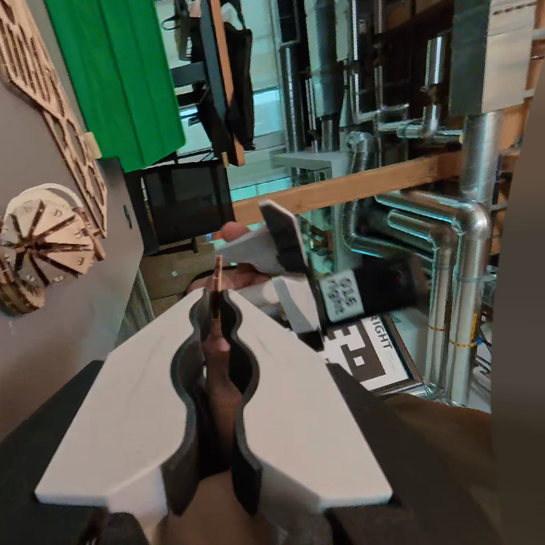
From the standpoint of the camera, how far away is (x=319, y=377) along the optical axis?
9.0cm

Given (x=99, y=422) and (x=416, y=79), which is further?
(x=416, y=79)

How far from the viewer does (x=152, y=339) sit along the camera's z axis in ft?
0.319

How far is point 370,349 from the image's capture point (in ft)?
2.939

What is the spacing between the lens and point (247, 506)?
0.076 meters

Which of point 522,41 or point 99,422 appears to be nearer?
point 99,422

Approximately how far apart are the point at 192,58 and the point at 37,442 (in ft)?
7.845

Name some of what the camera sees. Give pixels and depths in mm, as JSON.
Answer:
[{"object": "white lettered sticker", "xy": [341, 296], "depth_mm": 333}, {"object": "black-and-white marker board", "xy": [366, 355], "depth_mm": 887}]

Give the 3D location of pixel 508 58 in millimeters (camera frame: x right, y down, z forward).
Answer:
(1307, -1166, 2542)

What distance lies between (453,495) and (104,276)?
1.033 feet

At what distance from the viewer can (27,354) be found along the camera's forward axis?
0.509ft

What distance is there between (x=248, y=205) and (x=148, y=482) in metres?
2.915

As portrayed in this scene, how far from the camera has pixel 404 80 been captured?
13.993ft

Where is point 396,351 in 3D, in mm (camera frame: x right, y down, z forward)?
(283, 197, 900)

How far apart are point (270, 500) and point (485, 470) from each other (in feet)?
0.901

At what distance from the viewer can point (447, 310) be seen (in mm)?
3022

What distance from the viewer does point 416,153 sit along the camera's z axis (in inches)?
161.80

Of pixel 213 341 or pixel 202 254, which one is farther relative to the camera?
pixel 202 254
